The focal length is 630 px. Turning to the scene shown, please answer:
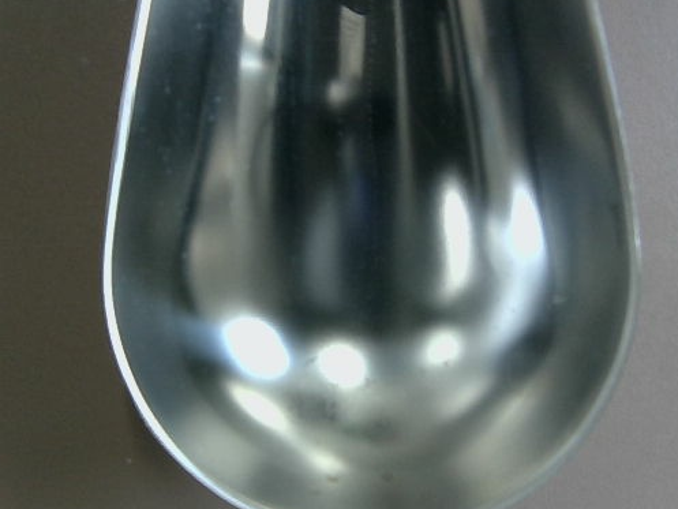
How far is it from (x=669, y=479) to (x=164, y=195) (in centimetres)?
16.6

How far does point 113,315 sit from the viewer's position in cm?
13.2

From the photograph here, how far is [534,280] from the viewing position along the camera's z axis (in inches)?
5.83

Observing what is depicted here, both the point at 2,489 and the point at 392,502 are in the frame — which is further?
the point at 2,489

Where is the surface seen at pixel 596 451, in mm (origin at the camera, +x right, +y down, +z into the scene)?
(74, 57, 185)

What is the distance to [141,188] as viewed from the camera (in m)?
0.14

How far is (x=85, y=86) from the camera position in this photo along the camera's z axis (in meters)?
0.15

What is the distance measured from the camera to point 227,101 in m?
0.14

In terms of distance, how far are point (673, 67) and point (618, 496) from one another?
0.12 m

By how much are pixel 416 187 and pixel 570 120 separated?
0.132 ft

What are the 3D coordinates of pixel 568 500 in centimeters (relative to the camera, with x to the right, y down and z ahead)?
(6.6, 7.1, 18.6)

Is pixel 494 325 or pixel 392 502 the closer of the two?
pixel 392 502

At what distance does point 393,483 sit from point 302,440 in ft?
0.07

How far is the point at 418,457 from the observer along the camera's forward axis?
5.22 inches

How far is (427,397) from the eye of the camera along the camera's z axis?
0.462 feet

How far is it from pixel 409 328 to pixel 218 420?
0.05m

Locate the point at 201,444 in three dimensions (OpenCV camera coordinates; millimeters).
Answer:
(-28, 38, 126)

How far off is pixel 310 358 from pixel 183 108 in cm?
6.4

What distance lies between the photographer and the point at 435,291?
0.15 meters

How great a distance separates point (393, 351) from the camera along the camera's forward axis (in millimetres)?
145
